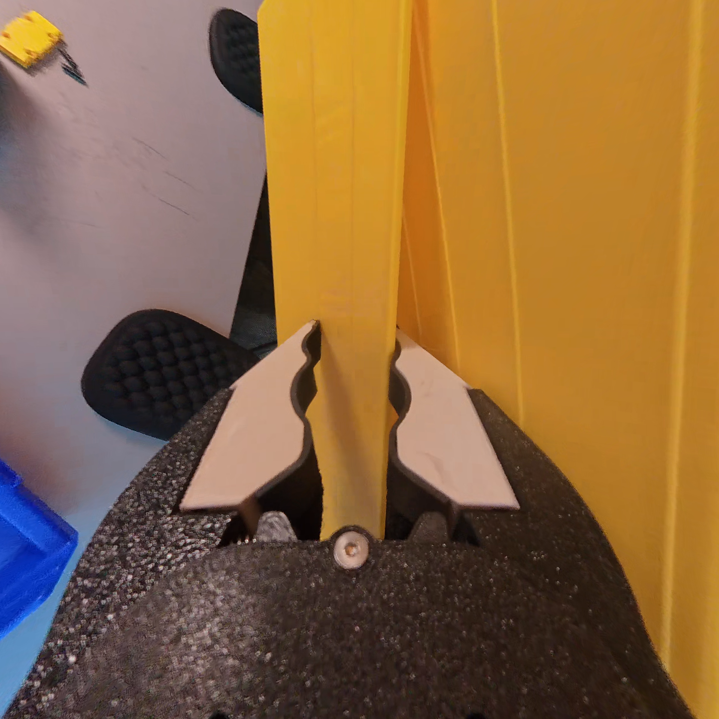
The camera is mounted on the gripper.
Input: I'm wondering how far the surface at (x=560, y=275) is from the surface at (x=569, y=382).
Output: Roughly 36 mm in a straight line.
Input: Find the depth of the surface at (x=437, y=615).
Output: Close to 45 mm.
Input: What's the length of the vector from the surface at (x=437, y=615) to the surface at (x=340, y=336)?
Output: About 107 mm apart.
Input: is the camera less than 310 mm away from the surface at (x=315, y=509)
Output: Yep.
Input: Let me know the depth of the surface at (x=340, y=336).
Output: 139 mm, roughly.
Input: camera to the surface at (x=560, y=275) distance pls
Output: It's about 97 mm away.
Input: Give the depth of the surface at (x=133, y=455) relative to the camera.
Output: Roughly 304 mm from the viewpoint.
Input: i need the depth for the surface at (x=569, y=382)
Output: Close to 102 mm.
